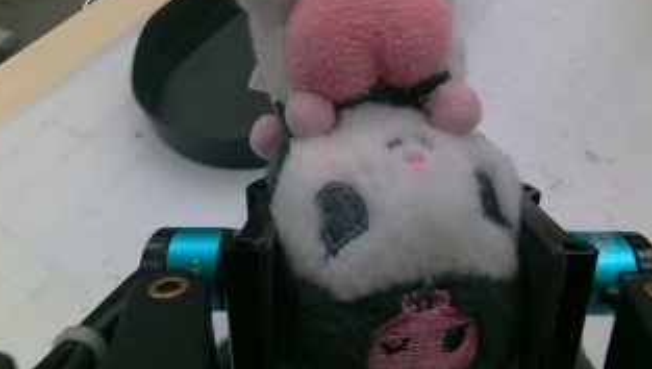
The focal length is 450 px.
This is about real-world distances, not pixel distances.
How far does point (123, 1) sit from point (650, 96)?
16.79 inches

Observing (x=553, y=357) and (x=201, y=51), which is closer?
(x=553, y=357)

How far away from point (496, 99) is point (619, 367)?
25.5cm

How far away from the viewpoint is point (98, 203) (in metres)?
0.274

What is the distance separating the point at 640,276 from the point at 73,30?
17.66 inches

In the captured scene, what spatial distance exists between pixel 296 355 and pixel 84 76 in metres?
0.335

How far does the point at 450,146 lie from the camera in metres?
0.068

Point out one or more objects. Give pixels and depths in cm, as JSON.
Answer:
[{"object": "plush toy", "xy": [392, 219], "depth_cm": 6.0}]

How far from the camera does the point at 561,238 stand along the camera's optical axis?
69 millimetres

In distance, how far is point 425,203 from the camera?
0.200 ft

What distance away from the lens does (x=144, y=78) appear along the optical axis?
0.985ft

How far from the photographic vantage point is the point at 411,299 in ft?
0.197

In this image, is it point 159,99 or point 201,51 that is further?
point 201,51

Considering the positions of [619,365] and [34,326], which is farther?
[34,326]

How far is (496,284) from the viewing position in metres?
0.063

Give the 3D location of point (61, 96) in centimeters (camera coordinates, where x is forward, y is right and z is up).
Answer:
(32.5, -18.6, 6.2)

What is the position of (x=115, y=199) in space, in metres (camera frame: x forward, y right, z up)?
(0.274, -0.125, -0.009)

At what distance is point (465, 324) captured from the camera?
62 millimetres
